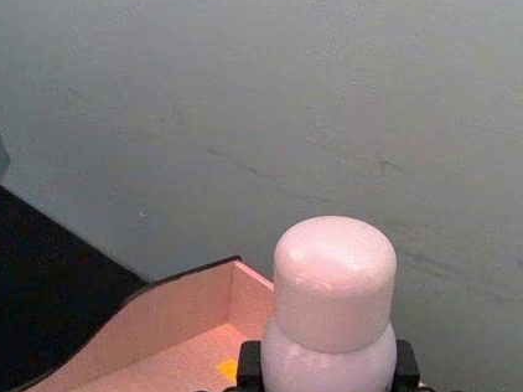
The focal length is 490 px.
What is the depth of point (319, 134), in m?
0.376
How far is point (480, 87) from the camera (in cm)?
29.6
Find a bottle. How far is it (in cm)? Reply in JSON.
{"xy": [329, 346], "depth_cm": 13.1}
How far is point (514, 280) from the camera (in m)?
0.313
